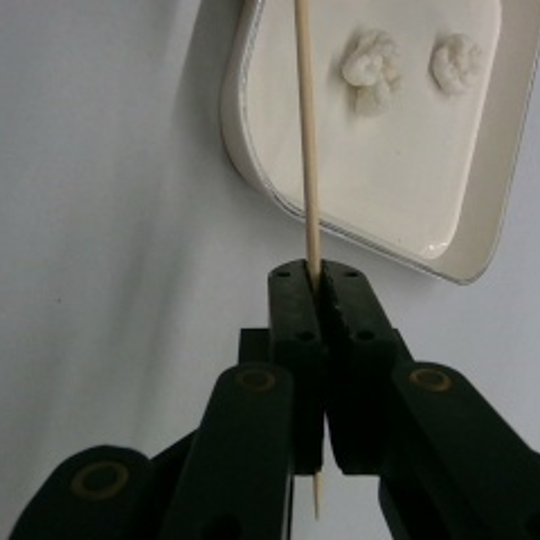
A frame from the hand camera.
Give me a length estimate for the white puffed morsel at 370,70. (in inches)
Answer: Roughly 1.0 inches at its longest.
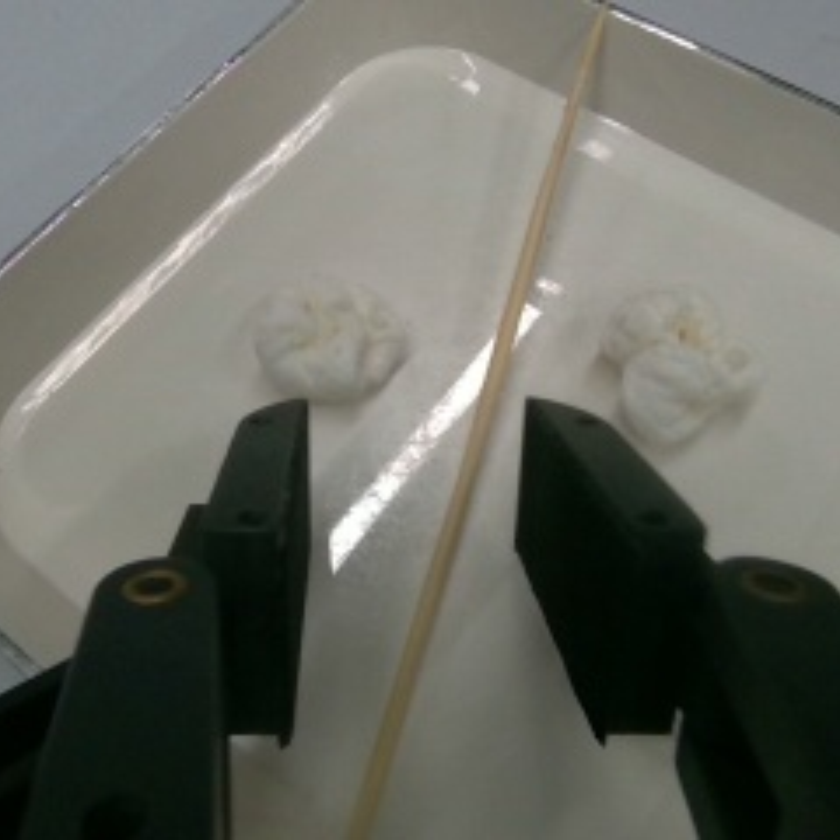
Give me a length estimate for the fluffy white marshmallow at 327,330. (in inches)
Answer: Roughly 1.0 inches at its longest.
